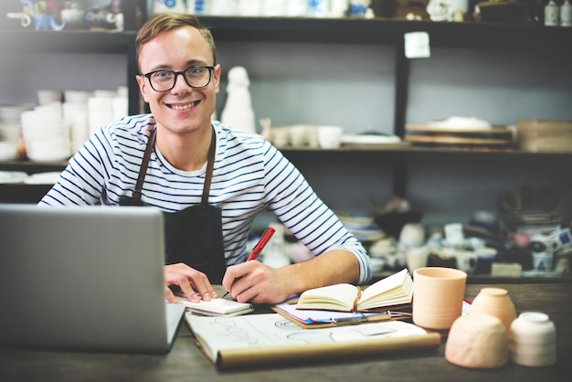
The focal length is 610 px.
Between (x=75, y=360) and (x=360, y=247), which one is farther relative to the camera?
(x=360, y=247)

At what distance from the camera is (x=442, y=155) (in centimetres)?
253

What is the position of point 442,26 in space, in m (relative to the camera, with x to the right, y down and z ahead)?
(0.63, -0.66, 2.46)

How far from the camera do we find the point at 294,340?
3.37 ft

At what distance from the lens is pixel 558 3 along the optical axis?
266cm

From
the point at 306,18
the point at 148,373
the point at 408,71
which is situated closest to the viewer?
the point at 148,373

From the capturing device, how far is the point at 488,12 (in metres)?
2.49

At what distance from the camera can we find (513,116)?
298cm

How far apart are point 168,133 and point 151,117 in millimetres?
157

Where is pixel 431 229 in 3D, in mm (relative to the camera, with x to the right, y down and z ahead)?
(656, 175, 2736)

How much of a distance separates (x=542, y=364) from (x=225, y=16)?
1822 mm

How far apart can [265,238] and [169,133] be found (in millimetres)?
483

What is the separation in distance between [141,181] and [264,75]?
1.34 metres

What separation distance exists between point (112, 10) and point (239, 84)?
1.94 feet

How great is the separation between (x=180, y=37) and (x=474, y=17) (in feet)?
4.69

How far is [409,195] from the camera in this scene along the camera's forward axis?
2.96 m

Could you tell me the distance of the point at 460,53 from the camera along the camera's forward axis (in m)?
2.93

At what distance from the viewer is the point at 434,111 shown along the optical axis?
295 cm

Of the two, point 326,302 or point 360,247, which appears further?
point 360,247

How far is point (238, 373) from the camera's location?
0.93 meters

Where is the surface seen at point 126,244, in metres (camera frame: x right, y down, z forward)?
(-0.24, 0.08, 0.91)

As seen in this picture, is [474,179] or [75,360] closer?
[75,360]

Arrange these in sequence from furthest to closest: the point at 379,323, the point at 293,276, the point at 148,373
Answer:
the point at 293,276
the point at 379,323
the point at 148,373
